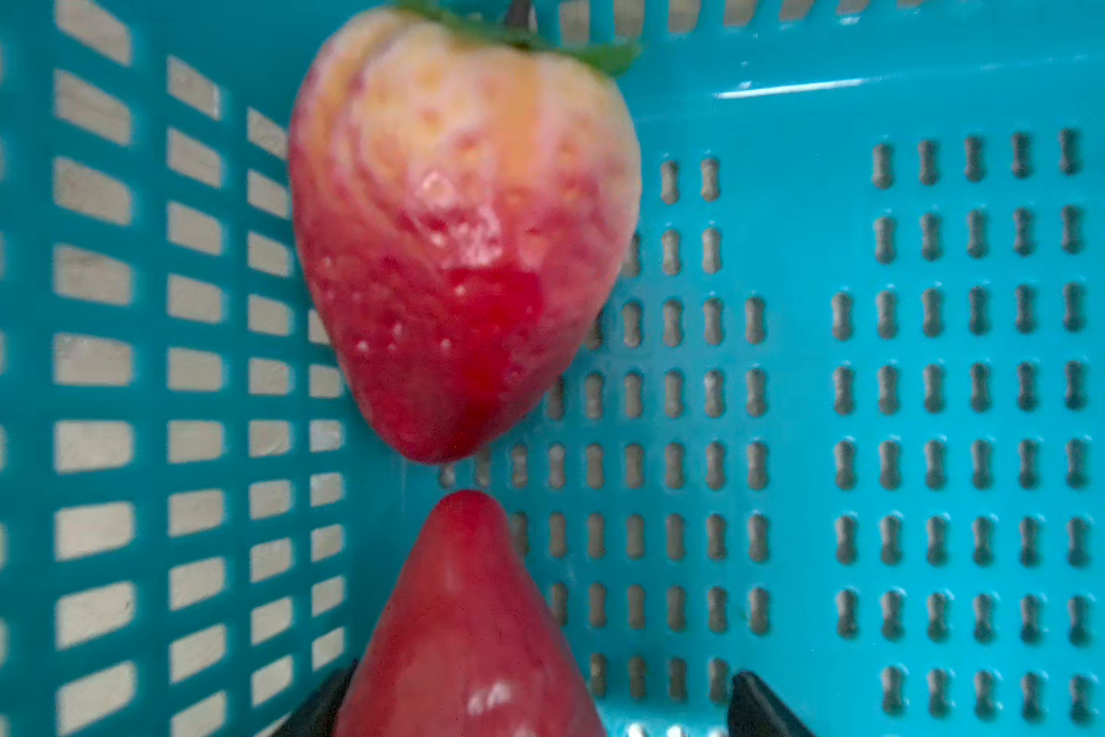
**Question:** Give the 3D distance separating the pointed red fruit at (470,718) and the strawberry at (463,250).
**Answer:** ~2.5 inches

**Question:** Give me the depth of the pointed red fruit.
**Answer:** ~2.7 inches

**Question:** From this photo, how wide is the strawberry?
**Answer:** ~2.1 inches

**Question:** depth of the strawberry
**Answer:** ~2.8 inches

